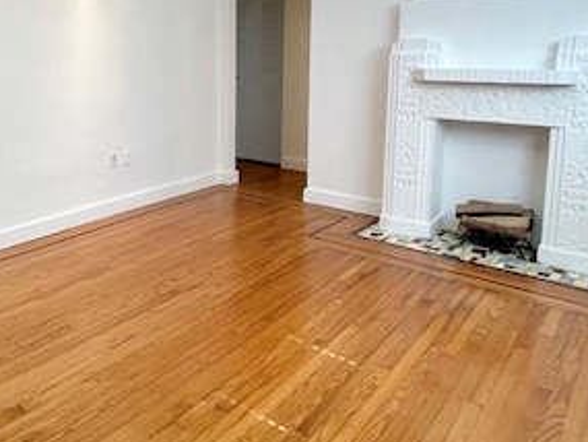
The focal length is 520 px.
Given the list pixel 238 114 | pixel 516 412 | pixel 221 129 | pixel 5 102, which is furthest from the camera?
pixel 238 114

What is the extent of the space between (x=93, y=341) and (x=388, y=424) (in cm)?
134

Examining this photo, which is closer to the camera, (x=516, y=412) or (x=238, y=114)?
(x=516, y=412)

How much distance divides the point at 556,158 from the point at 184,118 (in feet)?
9.69

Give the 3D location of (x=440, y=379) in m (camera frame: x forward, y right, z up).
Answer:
(2.59, 0.57, -0.63)

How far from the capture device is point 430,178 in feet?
13.7

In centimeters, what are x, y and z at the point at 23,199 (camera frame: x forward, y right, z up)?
(354, -198, 15)

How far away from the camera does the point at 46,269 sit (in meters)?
3.23

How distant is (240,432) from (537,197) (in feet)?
9.63

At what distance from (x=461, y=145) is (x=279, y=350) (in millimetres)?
2409

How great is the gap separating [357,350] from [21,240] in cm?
244

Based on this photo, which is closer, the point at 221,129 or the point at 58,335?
the point at 58,335

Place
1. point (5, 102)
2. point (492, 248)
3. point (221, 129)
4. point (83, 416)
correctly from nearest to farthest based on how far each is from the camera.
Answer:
point (83, 416) < point (5, 102) < point (492, 248) < point (221, 129)

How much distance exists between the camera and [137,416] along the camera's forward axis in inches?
83.2

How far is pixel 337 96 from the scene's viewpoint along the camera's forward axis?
4617 millimetres

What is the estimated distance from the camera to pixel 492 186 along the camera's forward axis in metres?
4.28

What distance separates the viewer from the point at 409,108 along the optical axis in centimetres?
408

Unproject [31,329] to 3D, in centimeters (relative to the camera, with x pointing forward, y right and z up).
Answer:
(257, -134, -55)

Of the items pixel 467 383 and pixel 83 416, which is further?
pixel 467 383

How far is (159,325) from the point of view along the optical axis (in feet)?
9.00

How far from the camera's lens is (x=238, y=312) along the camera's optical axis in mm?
2940

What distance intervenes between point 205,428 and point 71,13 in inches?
119

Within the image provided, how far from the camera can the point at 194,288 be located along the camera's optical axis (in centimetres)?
318
